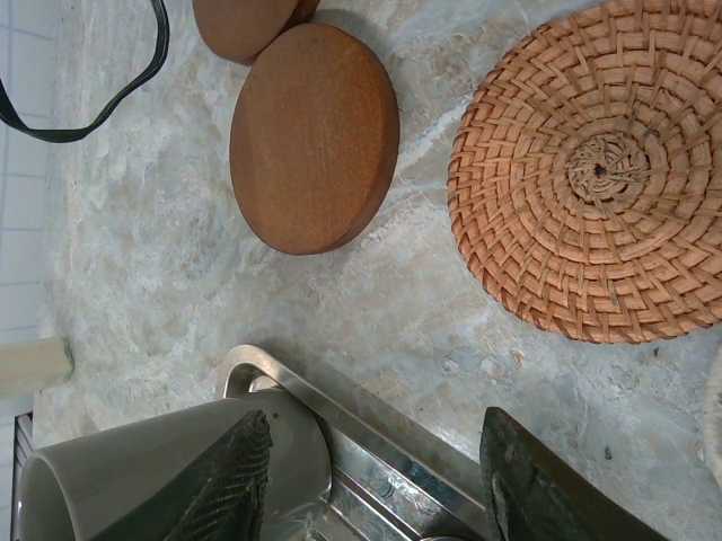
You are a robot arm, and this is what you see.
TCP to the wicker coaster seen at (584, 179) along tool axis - 71 mm
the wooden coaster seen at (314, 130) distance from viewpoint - 207 mm
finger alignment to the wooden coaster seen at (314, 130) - left 28 mm / up 42 mm
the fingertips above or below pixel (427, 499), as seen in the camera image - above
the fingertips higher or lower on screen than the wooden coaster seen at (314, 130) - lower
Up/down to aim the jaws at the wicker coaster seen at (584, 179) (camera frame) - up
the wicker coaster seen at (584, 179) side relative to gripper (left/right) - right
